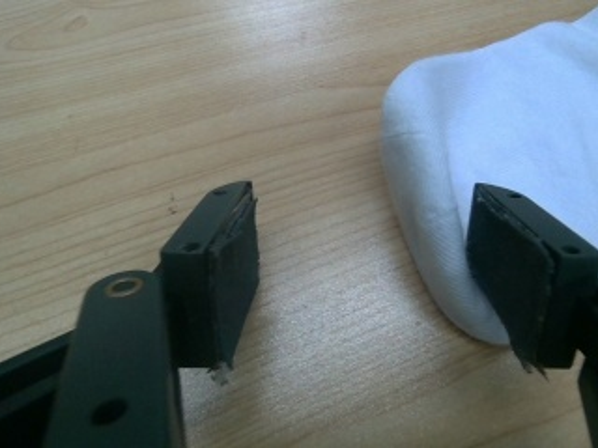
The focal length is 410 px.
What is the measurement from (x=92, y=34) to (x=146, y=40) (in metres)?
0.020

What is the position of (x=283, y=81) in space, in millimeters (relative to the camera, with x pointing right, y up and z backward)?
(-5, 49, -139)

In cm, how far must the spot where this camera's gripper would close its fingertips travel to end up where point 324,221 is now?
1.4

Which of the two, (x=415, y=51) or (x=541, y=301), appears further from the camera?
(x=415, y=51)

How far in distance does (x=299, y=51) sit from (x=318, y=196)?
0.200 ft

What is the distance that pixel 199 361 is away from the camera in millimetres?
73

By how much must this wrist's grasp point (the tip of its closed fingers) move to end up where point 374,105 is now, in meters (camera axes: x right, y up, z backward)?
(0.005, 0.041, -0.022)

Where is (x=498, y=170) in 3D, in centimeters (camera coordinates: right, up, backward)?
(5.3, 1.4, -10.4)

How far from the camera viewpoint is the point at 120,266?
11.2 cm

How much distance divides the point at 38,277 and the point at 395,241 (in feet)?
0.310

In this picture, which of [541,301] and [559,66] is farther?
[559,66]

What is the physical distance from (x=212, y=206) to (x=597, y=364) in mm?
76

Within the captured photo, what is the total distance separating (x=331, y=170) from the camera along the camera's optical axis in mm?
122

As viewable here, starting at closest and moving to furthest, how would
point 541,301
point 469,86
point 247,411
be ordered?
point 541,301 → point 247,411 → point 469,86

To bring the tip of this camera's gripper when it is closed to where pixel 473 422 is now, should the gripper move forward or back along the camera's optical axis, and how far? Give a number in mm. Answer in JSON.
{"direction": "back", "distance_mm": 21}

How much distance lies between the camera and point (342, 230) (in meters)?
0.113

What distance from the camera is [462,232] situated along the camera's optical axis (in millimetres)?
91

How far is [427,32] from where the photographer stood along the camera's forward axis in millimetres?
148

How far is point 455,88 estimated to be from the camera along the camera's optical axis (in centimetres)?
11.4

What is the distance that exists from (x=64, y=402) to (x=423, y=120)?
0.088 m

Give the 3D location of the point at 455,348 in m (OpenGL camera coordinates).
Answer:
(0.039, -0.031, -0.097)

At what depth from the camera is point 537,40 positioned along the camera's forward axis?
0.136 m

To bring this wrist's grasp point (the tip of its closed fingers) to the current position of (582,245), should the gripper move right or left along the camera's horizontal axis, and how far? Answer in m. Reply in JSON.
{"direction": "right", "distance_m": 0.029}

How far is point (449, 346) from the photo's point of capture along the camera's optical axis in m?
0.097

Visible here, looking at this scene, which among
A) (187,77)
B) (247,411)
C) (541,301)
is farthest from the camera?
(187,77)

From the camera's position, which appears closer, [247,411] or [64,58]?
[247,411]

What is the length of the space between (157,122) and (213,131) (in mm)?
19
